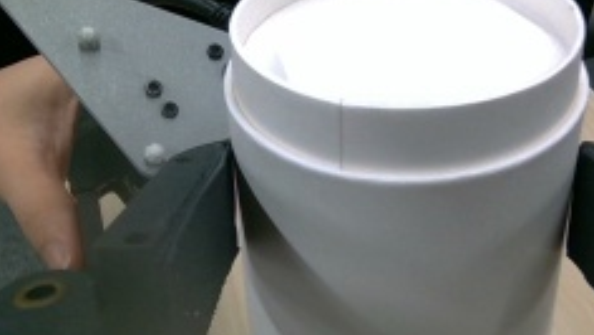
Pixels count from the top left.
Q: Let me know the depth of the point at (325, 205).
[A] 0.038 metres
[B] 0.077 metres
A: [B] 0.077 metres
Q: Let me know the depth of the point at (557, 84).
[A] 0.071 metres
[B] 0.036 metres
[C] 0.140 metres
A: [A] 0.071 metres
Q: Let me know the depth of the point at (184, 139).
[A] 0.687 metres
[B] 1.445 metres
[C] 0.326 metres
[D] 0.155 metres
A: [D] 0.155 metres
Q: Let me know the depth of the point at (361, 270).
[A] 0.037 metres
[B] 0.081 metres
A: [B] 0.081 metres
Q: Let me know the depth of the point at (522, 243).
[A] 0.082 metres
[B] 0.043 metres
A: [A] 0.082 metres
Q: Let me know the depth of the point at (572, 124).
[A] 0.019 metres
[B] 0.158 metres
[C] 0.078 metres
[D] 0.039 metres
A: [C] 0.078 metres
